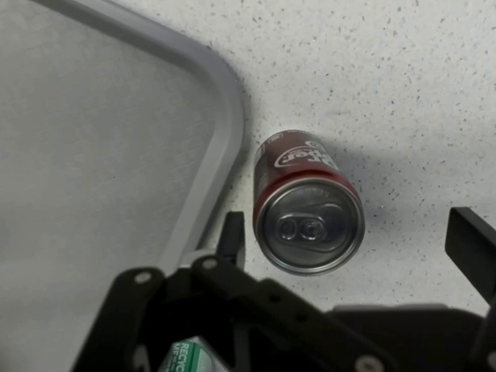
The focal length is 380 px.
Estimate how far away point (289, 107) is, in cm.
26.8
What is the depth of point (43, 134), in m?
0.261
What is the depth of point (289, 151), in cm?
21.7
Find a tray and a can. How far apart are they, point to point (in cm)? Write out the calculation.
Tray: at (93, 128), depth ≈ 26.2 cm
Can: at (307, 203), depth ≈ 18.1 cm
Gap in the image plane ≈ 14.9 cm
Depth gap = 26.2 - 18.1 = 8.1 cm
Total distance = √(gap in the image plane² + depth gap²) = √(14.9² + 8.1²) = 17.0 cm
